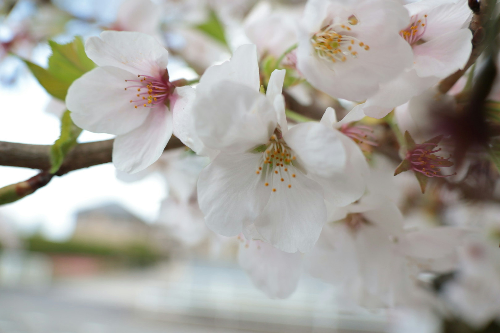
What width must the gripper clear to close on the pink flower calyx seen at (423, 160)? Answer in cm.
1 centimetre
Let me check the distance from the pink flower calyx seen at (423, 160) to the white petal seen at (234, 118). Answer in cm.
4 centimetres
